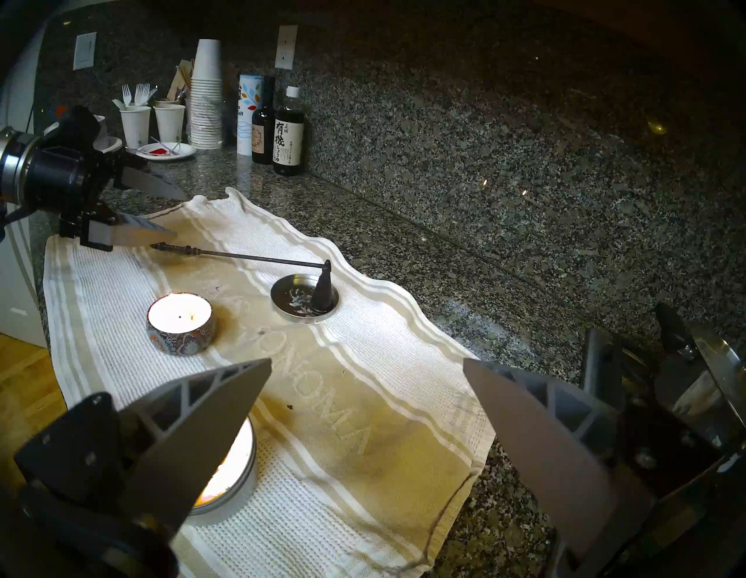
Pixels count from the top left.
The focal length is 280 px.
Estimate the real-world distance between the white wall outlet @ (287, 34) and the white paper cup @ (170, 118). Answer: From the white wall outlet @ (287, 34) to the white paper cup @ (170, 118) it is 39.2 cm.
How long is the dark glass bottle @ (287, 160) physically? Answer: The true length of the dark glass bottle @ (287, 160), not its pixel size, is 20.4 cm.
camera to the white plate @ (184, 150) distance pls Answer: By my estimate, the white plate @ (184, 150) is 67.9 cm from the camera.
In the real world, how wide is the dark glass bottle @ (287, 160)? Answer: The dark glass bottle @ (287, 160) is approximately 6.7 cm in width.
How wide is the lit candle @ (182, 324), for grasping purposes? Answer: A grasp on the lit candle @ (182, 324) requires a jaw opening of about 5.8 cm.
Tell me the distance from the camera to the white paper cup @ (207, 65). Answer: In this image, the depth of the white paper cup @ (207, 65) is roughly 63.0 cm.
